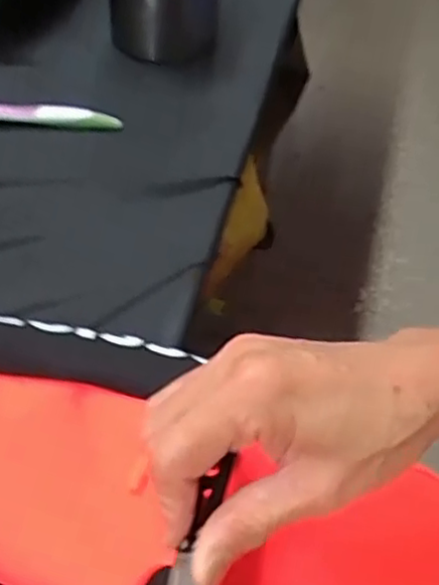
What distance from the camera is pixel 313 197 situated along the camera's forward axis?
1710mm

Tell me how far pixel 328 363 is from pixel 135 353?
0.173 m

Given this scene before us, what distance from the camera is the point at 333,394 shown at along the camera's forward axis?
24.9 centimetres

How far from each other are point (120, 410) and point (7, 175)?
0.788 feet

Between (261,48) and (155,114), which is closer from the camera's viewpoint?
(155,114)

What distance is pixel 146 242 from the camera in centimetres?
53.2

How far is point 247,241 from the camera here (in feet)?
2.836

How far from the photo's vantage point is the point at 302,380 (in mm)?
248

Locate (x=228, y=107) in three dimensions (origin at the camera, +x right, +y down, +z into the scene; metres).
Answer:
(0.006, -0.151, 0.591)

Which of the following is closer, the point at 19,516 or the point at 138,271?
the point at 19,516

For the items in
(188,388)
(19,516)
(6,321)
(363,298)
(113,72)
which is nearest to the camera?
(188,388)

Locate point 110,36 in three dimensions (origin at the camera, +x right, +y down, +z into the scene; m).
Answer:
(-0.095, -0.219, 0.615)

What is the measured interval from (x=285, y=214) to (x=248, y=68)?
108.2 cm

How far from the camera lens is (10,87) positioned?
59.6 centimetres

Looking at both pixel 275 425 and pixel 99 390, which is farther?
pixel 99 390

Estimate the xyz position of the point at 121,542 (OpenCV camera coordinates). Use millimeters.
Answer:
(-53, 135, 363)

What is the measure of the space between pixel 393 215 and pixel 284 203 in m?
0.257

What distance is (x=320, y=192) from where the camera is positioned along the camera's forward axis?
170.5cm

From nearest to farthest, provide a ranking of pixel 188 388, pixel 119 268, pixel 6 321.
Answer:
1. pixel 188 388
2. pixel 6 321
3. pixel 119 268

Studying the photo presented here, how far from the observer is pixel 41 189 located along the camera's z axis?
1.712 ft

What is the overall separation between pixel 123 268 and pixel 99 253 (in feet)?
0.071

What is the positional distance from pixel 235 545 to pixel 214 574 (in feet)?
0.043

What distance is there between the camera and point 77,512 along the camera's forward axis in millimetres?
363
